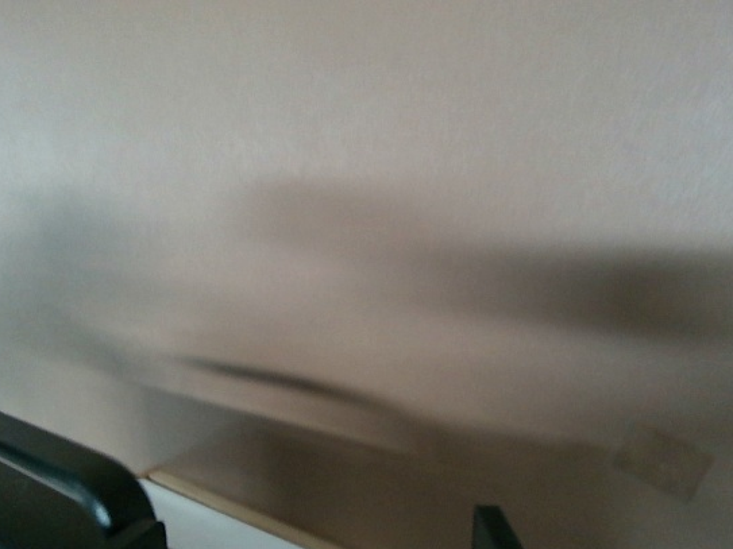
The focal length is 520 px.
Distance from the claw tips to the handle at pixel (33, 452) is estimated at 13 cm.
